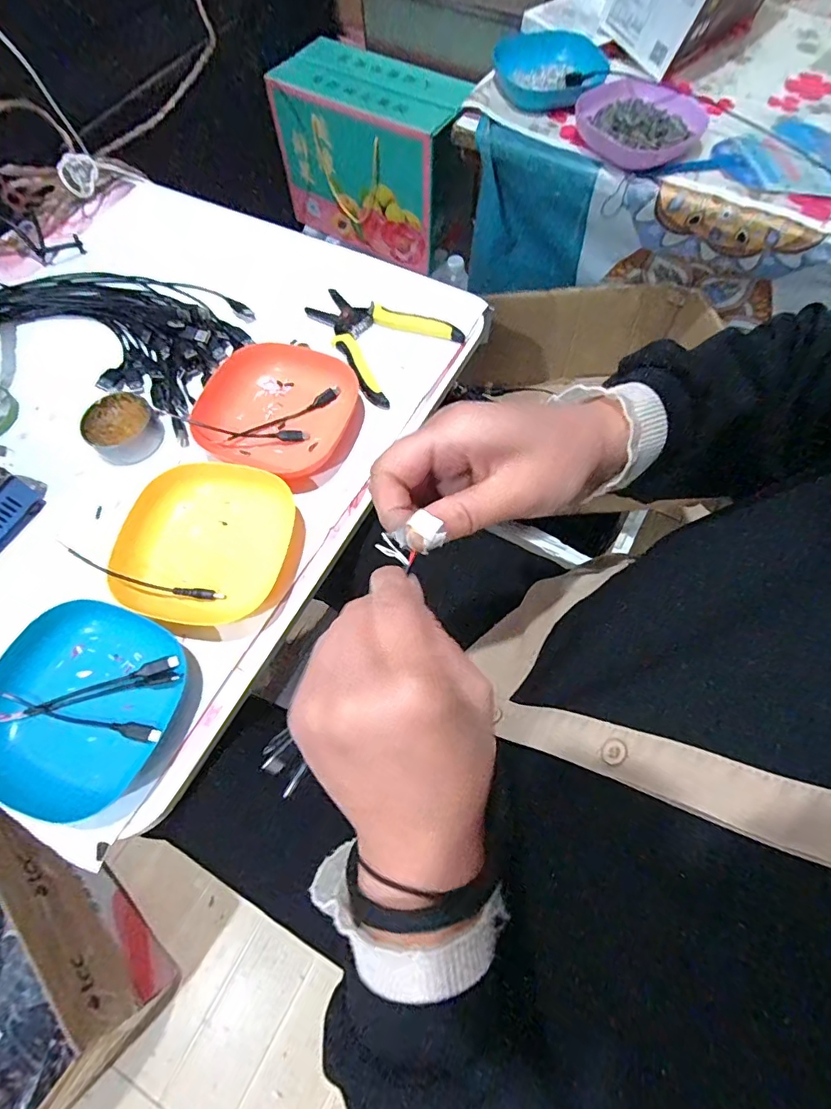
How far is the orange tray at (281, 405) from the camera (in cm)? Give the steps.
Edge pixels: (206, 381), (354, 443)
True size ≈ 15.2 cm
Size in the image = √((354 - 206)² + (443 - 381)²) = 160 px
Focal length ≈ 500 px
Depth = focal length × true size / size in the image = 500 × 15.2 / 160 = 47.5 cm
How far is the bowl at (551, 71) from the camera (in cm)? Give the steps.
Edge pixels: (493, 71), (610, 71)
True size ≈ 15.2 cm
Size in the image = 610 - 493 = 117 px
Depth = focal length × true size / size in the image = 500 × 15.2 / 117 = 65.0 cm
